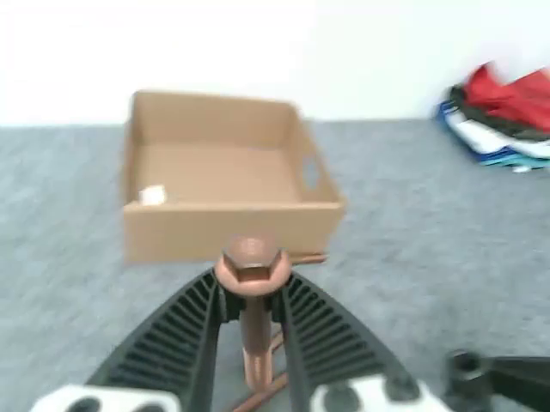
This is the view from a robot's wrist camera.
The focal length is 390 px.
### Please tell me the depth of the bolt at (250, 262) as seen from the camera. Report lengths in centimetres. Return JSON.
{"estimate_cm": 10.5}

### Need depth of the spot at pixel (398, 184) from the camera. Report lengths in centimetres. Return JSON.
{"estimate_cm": 52.0}

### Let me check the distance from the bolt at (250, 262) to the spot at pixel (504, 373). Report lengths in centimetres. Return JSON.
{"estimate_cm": 13.7}

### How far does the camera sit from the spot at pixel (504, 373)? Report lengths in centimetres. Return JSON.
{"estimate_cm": 16.9}

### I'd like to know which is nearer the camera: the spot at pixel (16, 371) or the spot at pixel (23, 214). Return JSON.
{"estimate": "spot at pixel (16, 371)"}

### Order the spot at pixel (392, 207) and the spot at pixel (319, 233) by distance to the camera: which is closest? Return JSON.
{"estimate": "spot at pixel (319, 233)"}

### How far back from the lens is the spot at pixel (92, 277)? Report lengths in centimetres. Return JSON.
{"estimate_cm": 32.3}

